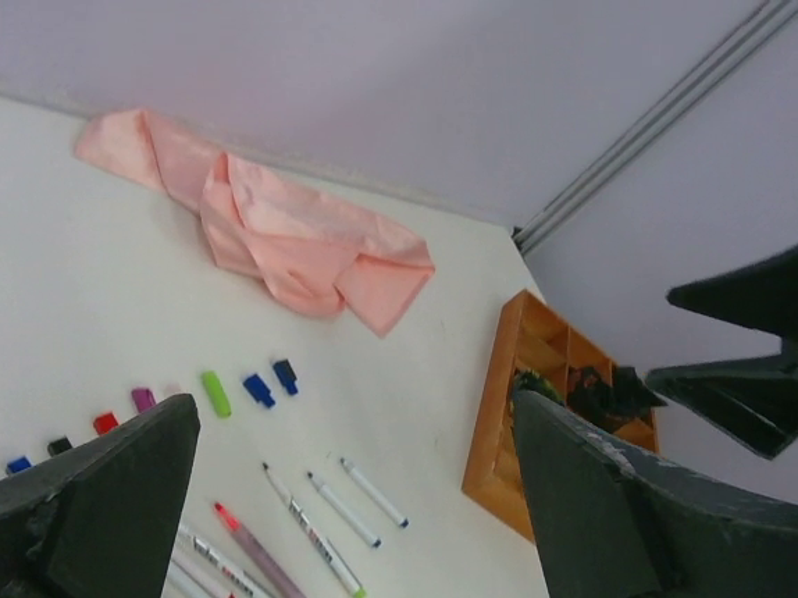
Distance, please: fingertips to the thin white plastic pen barrel at pixel (327, 550). (in mm) My estimate: 329 mm.
Distance from the jaw tips to the pink highlighter at pixel (243, 536) along the approach axis? (in mm) It's 62 mm.
Checking alignment with the pink highlighter at pixel (243, 536): does the arm go left or right? Should be left.
